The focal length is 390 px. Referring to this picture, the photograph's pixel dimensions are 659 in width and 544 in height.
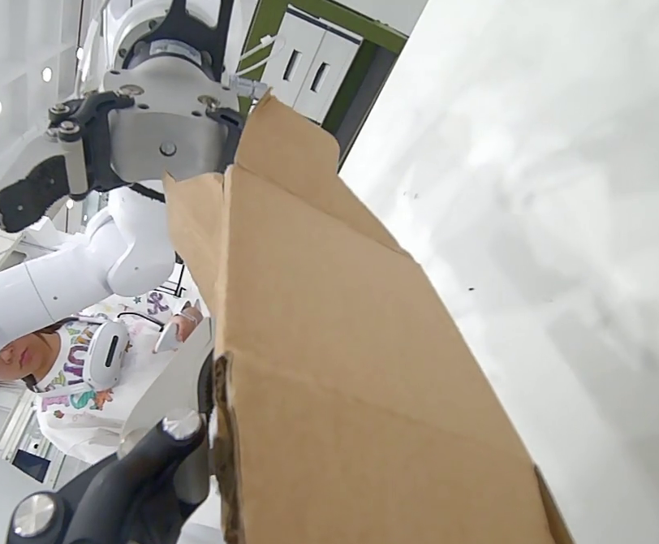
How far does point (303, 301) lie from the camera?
0.086 metres

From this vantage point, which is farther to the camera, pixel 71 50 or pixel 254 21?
pixel 71 50

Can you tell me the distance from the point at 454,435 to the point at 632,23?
0.278 meters

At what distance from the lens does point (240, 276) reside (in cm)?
8.0

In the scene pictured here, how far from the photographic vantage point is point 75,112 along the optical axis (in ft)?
0.556

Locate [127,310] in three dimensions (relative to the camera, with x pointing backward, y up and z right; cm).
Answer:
(-82.4, -8.3, -46.6)

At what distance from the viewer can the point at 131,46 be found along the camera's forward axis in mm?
217

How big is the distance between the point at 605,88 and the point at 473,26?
0.613 feet

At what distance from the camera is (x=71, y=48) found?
5687 millimetres

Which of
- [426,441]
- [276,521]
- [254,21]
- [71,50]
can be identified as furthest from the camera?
[71,50]

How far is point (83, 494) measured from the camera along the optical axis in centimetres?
6.0

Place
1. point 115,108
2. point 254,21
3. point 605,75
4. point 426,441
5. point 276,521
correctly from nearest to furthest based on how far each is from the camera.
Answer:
1. point 276,521
2. point 426,441
3. point 115,108
4. point 605,75
5. point 254,21

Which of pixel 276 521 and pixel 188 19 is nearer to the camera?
pixel 276 521

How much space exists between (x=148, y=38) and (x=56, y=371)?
796 mm

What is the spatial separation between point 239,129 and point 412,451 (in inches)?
6.37

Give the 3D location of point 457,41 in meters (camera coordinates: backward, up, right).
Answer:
(-0.414, 0.222, 0.121)

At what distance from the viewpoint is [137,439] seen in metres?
0.075

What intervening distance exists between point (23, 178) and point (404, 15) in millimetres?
1612

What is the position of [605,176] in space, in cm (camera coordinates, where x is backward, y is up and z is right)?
(-23.9, 5.1, 14.8)

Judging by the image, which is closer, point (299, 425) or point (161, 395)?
point (299, 425)

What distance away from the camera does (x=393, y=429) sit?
73mm

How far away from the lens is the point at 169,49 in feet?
0.680

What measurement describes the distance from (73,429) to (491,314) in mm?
832
